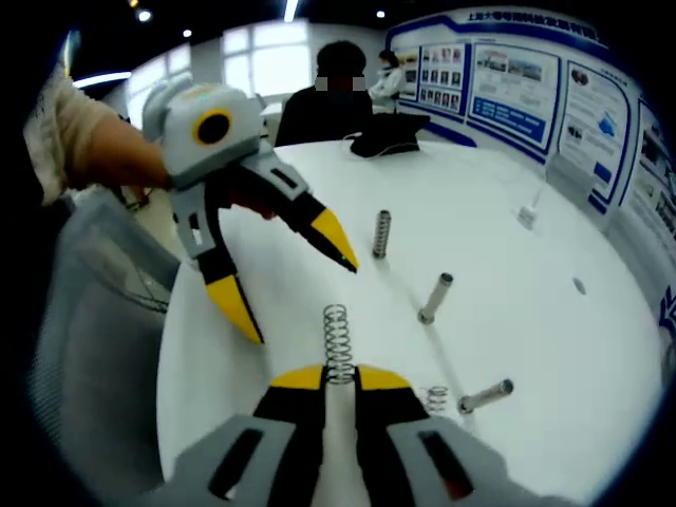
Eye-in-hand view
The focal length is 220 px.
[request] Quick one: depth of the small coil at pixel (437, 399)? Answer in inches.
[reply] 5 inches.
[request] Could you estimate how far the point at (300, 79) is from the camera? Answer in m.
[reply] 3.22 meters.
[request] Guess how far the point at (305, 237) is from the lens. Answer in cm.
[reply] 16 centimeters.
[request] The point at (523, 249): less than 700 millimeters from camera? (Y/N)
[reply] Y.
